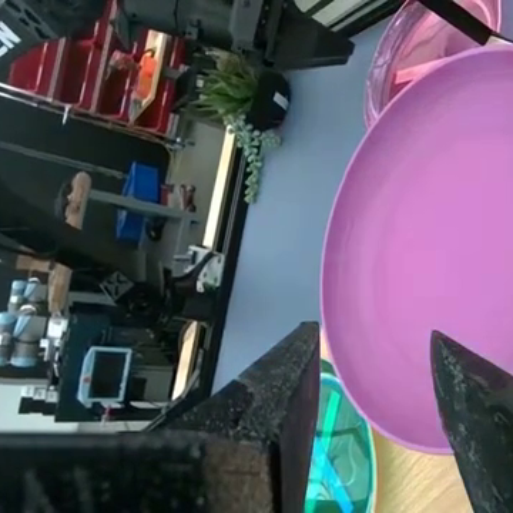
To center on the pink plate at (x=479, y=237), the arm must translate right.
